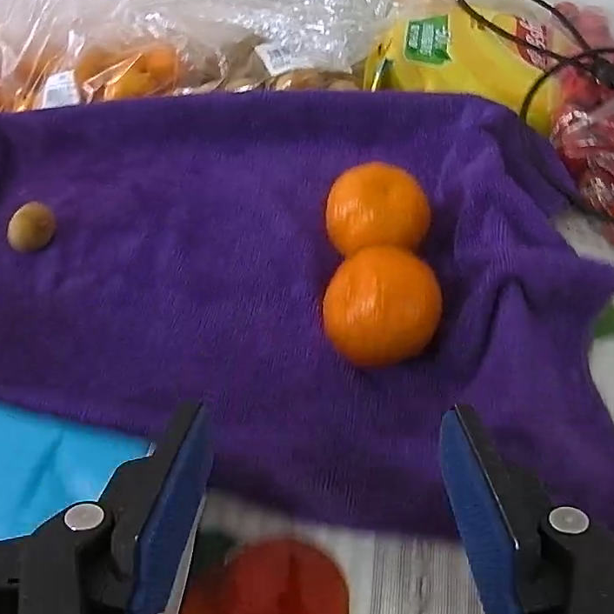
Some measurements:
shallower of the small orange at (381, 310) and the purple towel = small orange
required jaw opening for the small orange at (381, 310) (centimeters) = 4.3
